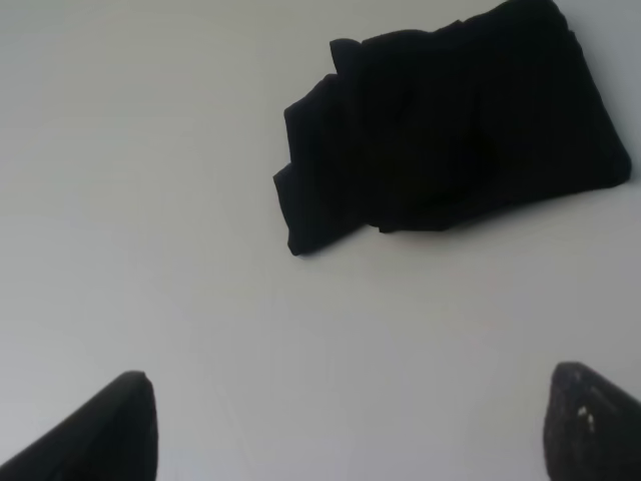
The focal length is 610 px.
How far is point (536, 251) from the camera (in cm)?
44.7
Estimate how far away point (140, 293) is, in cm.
45.0
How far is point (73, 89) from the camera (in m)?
0.53
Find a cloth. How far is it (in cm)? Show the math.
Location: (435, 130)
Edge pixels: (290, 157), (595, 88)
Span in the image = √((595 − 290)² + (157 − 88)²) = 313 px
True span ≈ 23.0 cm
Depth = focal length × true span / span in the image = 610 × 23.0 / 313 = 44.8 cm
